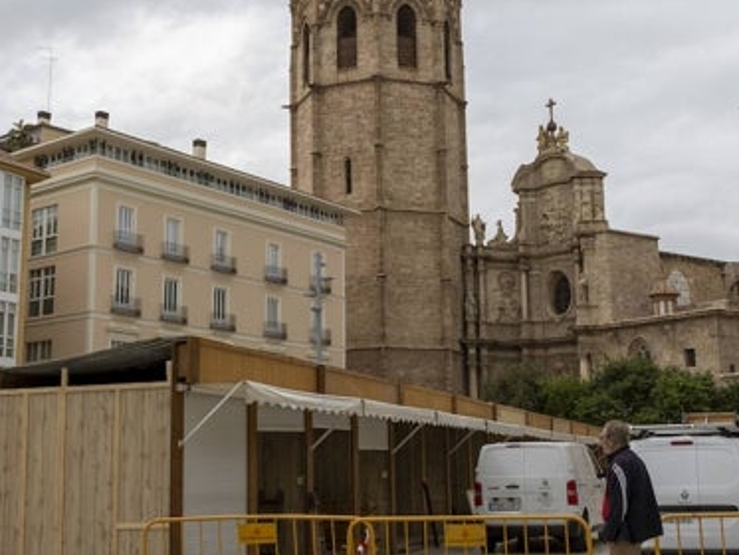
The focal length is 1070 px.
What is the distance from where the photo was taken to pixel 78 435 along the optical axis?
12363mm

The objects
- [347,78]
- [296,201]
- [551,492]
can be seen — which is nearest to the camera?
[551,492]

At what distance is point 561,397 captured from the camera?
6391 centimetres

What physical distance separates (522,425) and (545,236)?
177ft

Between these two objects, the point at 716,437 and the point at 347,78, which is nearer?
the point at 716,437

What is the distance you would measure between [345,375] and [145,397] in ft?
15.3

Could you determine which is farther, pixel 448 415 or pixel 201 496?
pixel 448 415

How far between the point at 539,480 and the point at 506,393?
51.4 metres

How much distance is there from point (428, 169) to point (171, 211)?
27923 mm

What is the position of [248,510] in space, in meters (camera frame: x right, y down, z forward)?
(-1.54, 2.95, 13.63)

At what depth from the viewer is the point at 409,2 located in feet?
240

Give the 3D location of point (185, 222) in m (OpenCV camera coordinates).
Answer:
(-8.45, -2.49, 48.55)

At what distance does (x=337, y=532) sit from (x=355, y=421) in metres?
2.39

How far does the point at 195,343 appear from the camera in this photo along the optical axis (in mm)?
12018

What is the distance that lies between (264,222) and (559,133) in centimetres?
3215

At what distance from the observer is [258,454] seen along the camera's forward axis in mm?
14627

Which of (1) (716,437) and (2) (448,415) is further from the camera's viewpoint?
(2) (448,415)

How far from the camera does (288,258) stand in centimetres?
5477

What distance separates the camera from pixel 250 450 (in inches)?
543

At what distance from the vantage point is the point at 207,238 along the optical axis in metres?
49.7

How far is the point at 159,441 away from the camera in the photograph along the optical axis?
473 inches

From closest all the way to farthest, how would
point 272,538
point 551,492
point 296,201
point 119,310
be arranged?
point 272,538
point 551,492
point 119,310
point 296,201

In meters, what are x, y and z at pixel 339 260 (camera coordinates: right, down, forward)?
(-1.67, -0.93, 58.95)
